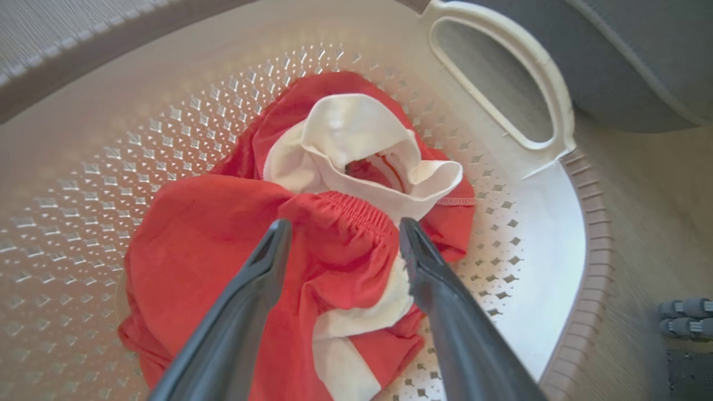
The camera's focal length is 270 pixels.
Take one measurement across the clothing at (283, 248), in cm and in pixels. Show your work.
Actual size ≈ 18.2 cm
Edges: (217, 166), (391, 382)
Size in pixels = √((391 − 217)² + (382 − 166)²) = 277 px
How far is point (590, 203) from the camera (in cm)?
14.0
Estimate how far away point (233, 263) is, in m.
0.145
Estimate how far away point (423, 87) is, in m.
0.183
